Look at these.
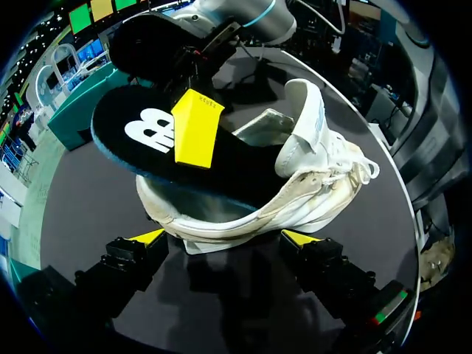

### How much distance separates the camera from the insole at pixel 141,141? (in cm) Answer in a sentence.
The camera is separated from the insole at pixel 141,141 by 6.1 cm.

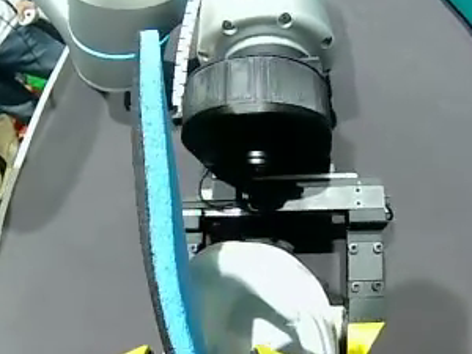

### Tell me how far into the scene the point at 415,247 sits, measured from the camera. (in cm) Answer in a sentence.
The z-distance from the camera to the point at 415,247 is 20.0 cm.

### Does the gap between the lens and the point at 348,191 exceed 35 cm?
no

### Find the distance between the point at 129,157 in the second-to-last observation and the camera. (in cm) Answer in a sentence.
From the lens, the point at 129,157 in the second-to-last observation is about 5.5 cm away.

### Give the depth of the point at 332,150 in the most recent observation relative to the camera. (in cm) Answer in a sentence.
The point at 332,150 in the most recent observation has a depth from the camera of 26.2 cm.

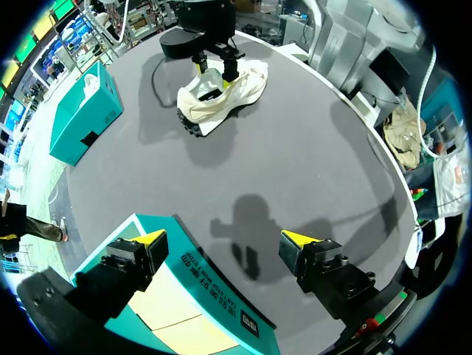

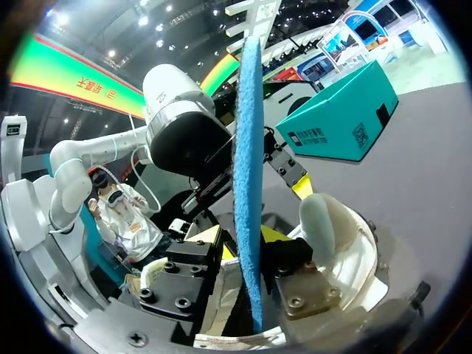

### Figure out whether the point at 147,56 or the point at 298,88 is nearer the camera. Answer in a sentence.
When the point at 298,88 and the point at 147,56 are compared by distance to the camera, the closer is the point at 298,88.

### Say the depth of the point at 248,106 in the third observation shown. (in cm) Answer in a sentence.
As far as I can tell, the point at 248,106 in the third observation shown is 37.6 cm from the camera.

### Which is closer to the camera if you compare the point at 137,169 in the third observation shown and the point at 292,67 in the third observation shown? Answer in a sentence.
Comparing the point at 137,169 in the third observation shown with the point at 292,67 in the third observation shown, the nearer to the camera is the point at 137,169 in the third observation shown.

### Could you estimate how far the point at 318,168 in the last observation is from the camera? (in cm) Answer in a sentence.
The point at 318,168 in the last observation appears at a camera distance of 37.1 cm.

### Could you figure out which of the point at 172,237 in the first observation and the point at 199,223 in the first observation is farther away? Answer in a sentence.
Of the point at 172,237 in the first observation and the point at 199,223 in the first observation, the more distant from the viewpoint is the point at 172,237 in the first observation.

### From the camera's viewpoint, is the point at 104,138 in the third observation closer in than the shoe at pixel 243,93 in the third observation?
no

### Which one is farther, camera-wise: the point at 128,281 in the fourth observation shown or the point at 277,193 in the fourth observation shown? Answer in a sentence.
Between the point at 277,193 in the fourth observation shown and the point at 128,281 in the fourth observation shown, the one that lies farther from the camera is the point at 128,281 in the fourth observation shown.

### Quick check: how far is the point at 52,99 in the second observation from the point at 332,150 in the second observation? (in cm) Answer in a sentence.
The Euclidean distance from the point at 52,99 in the second observation to the point at 332,150 in the second observation measures 45.4 cm.

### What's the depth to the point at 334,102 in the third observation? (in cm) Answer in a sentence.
As far as I can tell, the point at 334,102 in the third observation is 37.9 cm from the camera.

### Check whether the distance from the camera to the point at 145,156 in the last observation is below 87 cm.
yes

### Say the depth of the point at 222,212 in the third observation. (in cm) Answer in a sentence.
The distance between the camera and the point at 222,212 in the third observation comes out to 31.2 cm.

